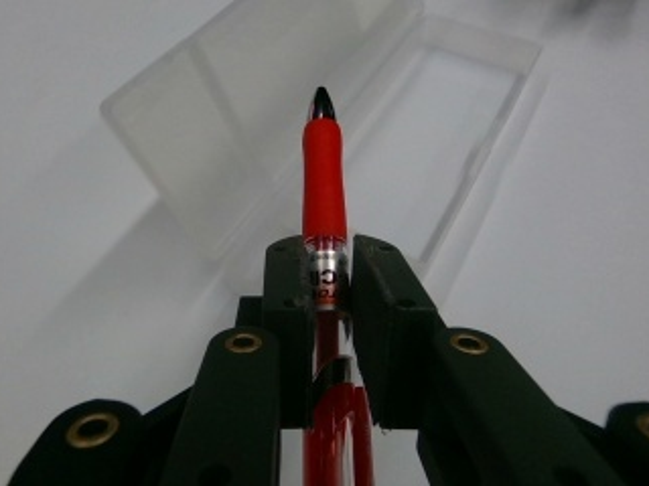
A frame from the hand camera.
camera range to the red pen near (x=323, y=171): 107 millimetres
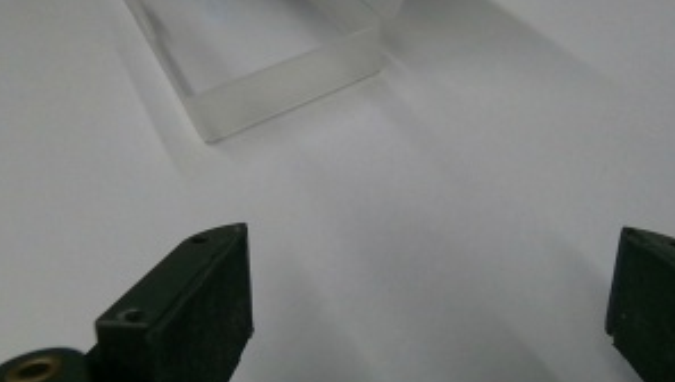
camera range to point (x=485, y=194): 142 millimetres
